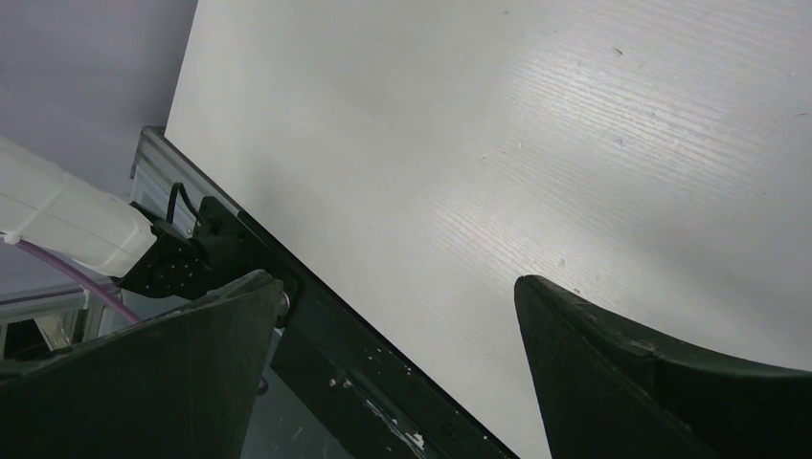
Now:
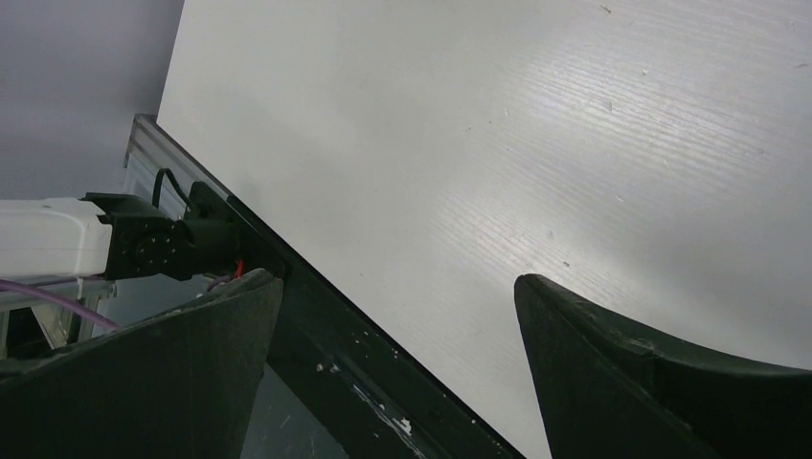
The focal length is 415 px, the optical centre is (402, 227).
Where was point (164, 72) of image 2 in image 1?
[171, 84]
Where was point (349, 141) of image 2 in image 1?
[362, 163]
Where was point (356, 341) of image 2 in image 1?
[369, 358]
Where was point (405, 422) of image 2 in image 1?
[418, 436]
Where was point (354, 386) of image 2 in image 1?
[367, 401]
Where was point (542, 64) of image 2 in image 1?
[555, 99]
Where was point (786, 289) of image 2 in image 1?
[786, 321]
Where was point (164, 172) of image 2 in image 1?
[177, 188]
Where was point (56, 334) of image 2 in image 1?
[57, 340]
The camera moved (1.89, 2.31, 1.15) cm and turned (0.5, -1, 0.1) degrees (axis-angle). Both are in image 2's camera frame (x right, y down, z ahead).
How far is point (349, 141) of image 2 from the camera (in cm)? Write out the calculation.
Match in image 1: (362, 163)
Lens distortion: small
Corrected for the turn = (362, 163) rotated by (-0.5, 1, -0.1) degrees = (369, 167)
Shift in y = 167 - 141 = 26 px
Pixels from centre = 167 - 227 = -60 px
Depth = (focal length * move down - pixels from centre * move ahead) / shift = (415 * 2.31 - (-60) * 1.15) / 26 = (958.65 - (-69)) / 26 = 1027.65 / 26 = 39.5 cm
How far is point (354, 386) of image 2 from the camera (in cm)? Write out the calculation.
Match in image 1: (367, 401)
Lens distortion: small
Corrected for the turn = (367, 401) rotated by (-0.5, 1, -0.1) degrees = (374, 405)
Shift in x = 374 - 354 = 20 px
Pixels from centre = 374 - 402 = -28 px
Depth = (focal length * move right - pixels from centre * move ahead) / shift = (415 * 1.89 - (-28) * 1.15) / 20 = (784.35 - (-32.2)) / 20 = 816.55 / 20 = 40.8 cm
